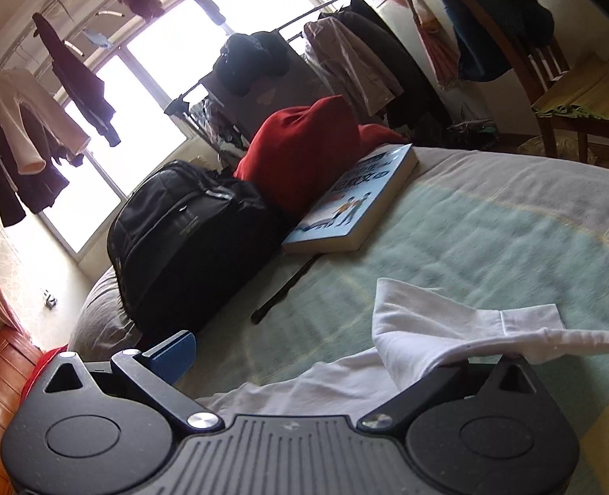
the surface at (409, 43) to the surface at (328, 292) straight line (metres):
1.84
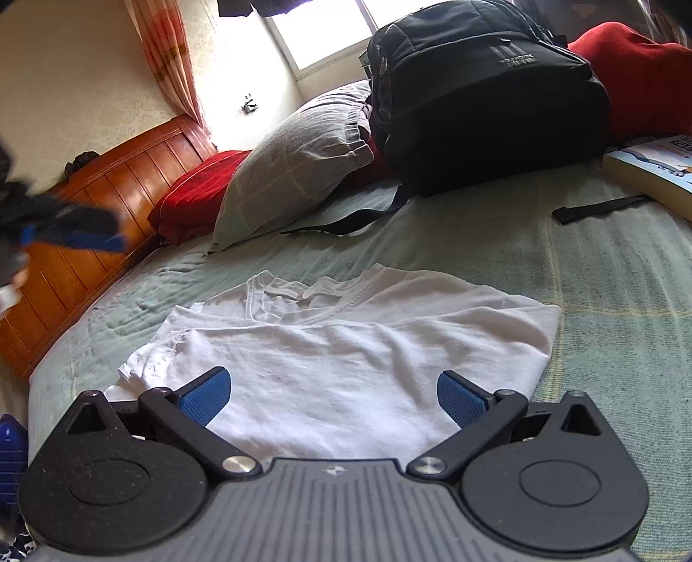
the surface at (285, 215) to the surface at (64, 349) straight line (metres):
0.80
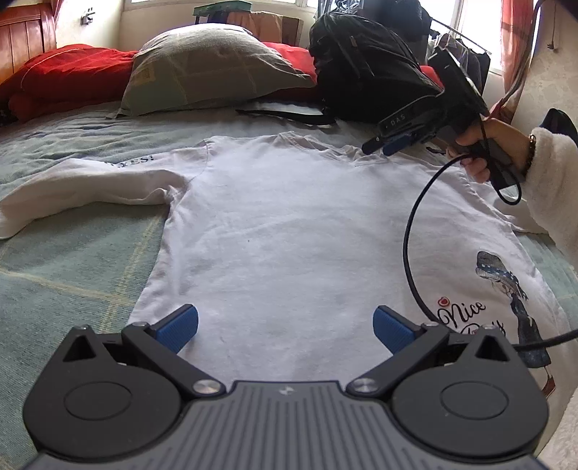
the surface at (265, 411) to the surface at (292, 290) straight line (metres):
0.13
